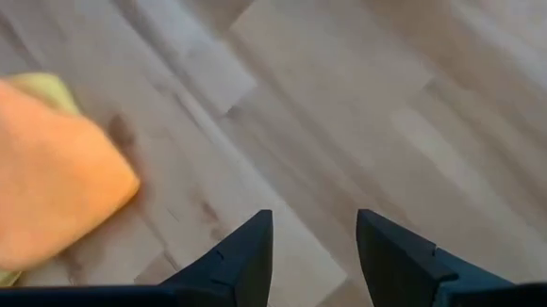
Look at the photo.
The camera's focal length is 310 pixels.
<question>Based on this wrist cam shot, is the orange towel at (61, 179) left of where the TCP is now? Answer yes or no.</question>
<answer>Yes</answer>
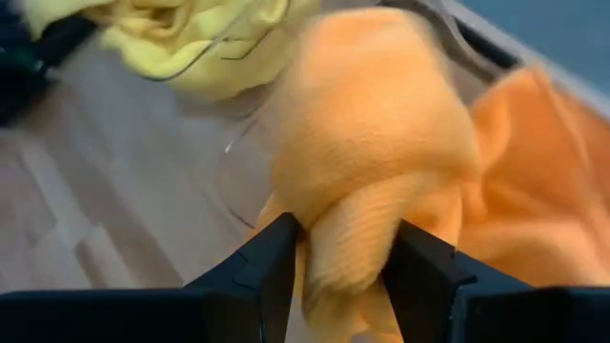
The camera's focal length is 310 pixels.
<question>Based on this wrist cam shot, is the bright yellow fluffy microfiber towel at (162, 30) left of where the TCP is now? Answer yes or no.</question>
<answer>Yes</answer>
